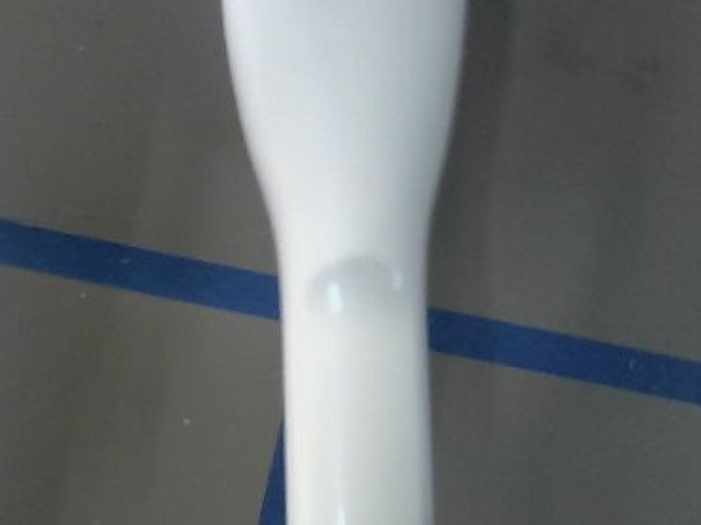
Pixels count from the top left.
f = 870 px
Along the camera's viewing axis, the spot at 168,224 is 184 mm out.
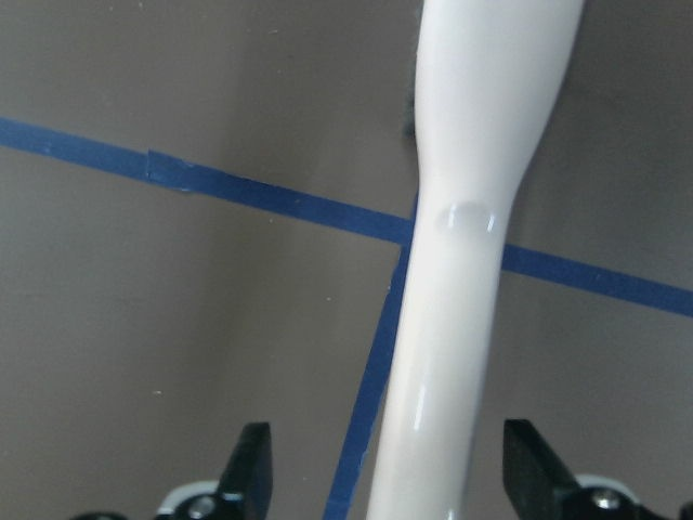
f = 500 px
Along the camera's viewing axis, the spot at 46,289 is 188 mm out.
